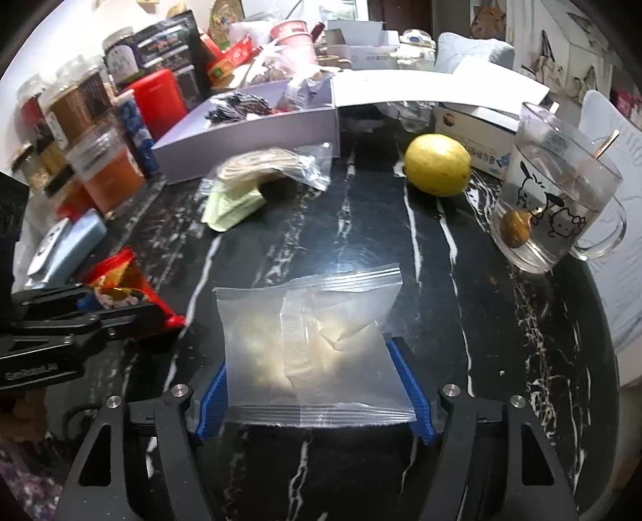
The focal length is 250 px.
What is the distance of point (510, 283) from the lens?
139mm

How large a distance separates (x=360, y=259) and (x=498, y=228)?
0.114 metres

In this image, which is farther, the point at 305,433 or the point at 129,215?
the point at 129,215

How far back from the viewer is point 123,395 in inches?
4.76

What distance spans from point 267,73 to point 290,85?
0.097 m

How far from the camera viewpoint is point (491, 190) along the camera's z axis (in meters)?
0.197

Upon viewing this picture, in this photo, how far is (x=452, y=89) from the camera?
7.96 inches

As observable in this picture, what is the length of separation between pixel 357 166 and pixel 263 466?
257mm

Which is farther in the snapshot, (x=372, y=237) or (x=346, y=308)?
(x=372, y=237)

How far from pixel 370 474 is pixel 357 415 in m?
0.051

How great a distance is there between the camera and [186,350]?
140 mm

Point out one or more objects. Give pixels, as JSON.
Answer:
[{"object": "clear packet", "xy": [317, 349]}]

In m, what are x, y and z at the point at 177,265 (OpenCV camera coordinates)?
(-0.114, -0.007, 0.183)

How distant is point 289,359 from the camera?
0.093 metres

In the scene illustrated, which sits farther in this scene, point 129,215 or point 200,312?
point 129,215

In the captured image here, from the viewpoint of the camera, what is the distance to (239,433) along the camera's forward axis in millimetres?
109

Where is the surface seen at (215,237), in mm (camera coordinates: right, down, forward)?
(-85, -31, 195)

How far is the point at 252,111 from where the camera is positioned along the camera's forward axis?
30.4 centimetres
